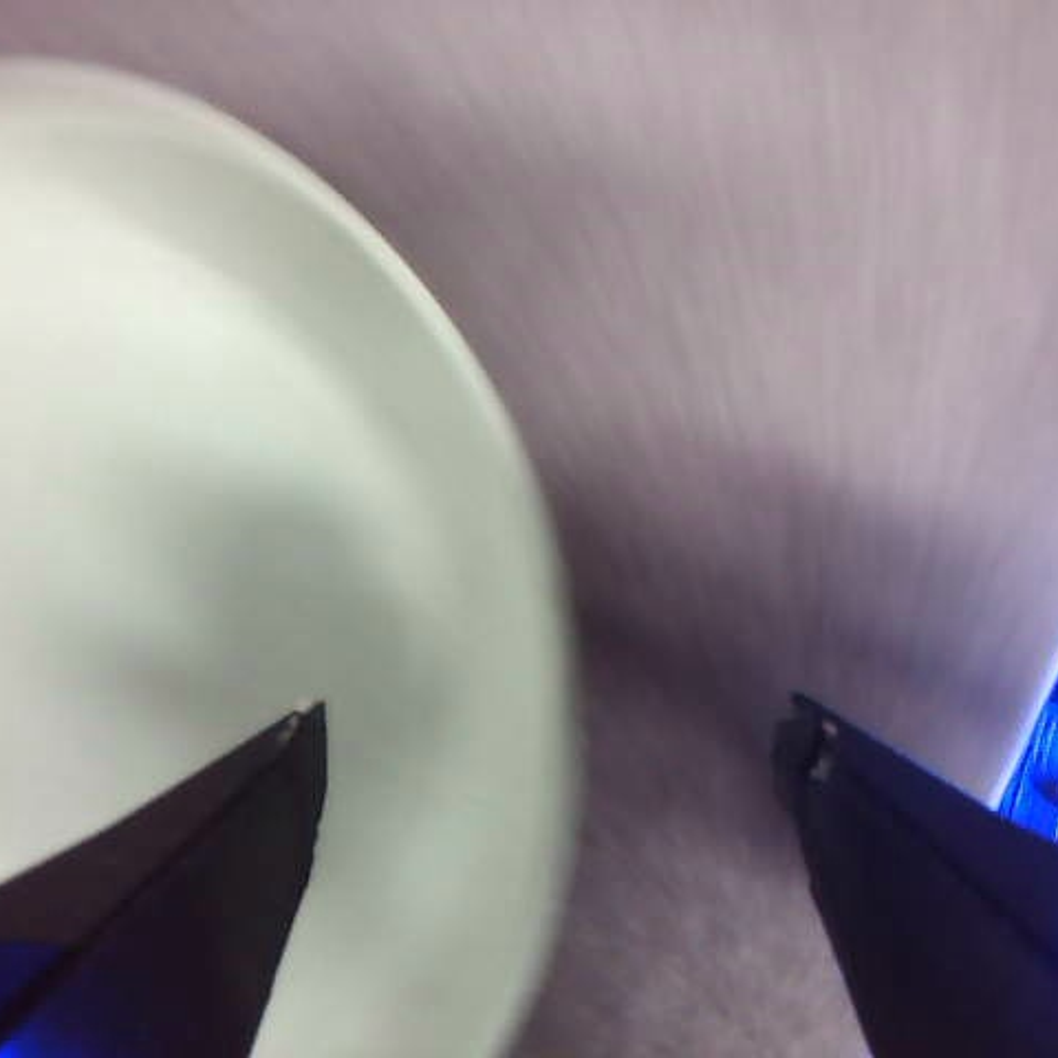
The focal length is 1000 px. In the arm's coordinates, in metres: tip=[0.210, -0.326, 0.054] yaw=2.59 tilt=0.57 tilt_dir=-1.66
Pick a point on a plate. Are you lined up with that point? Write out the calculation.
Plate: at (122, 532)
Spot straight below the gripper: (622, 720)
Gap right in the image ≈ -0.096 m
Gap up in the image ≈ 0.036 m
Image right, in the arm's axes = (cos(yaw), sin(yaw)) = (cos(2.59), sin(2.59)) = (-0.852, 0.524)
Image up, in the arm's axes = (-sin(yaw), cos(yaw)) = (-0.524, -0.852)
Move = gap right × image right + gap up × image up = -0.096 × (-0.852, 0.524) + 0.036 × (-0.524, -0.852) = (0.063, -0.081) m
Goal = tip + move = (0.210, -0.326) + (0.063, -0.081) = (0.273, -0.407) m
Length of the move = √(0.063² + (-0.081)²) = 0.103 m
Lined up (within 0.02 m)? 0.103 ≥ 0.02, so no
